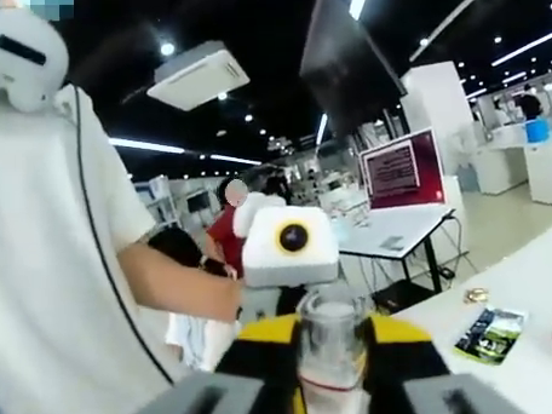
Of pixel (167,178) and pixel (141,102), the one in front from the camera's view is pixel (141,102).
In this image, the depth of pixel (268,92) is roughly 13.0 ft.
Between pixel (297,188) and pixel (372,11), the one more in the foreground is pixel (372,11).
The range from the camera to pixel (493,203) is 8.1 ft.
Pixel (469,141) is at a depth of 10.0 ft.
